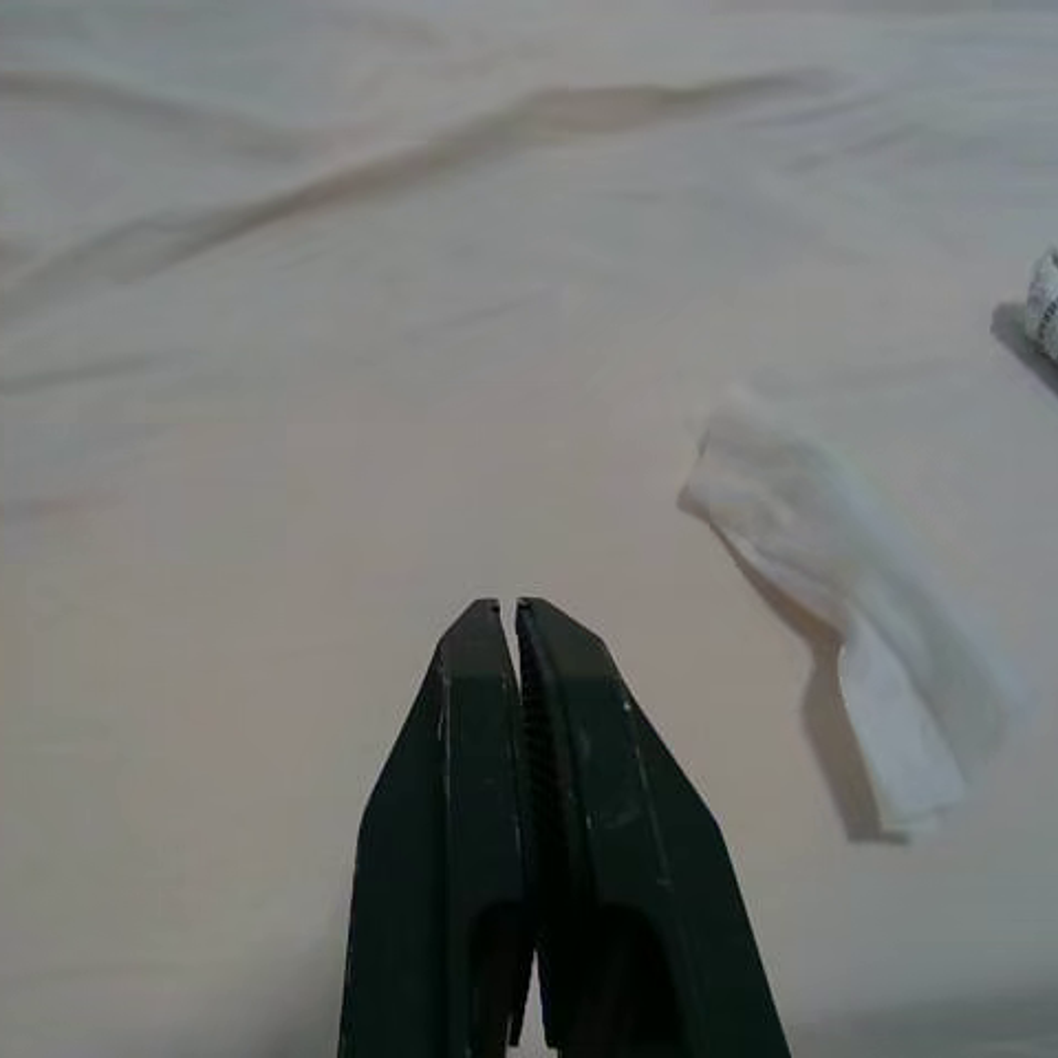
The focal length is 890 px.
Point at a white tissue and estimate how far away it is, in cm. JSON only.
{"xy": [929, 695], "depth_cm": 17.2}
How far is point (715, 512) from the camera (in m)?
0.211
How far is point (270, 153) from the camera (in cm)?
34.0
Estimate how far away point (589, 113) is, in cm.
32.1
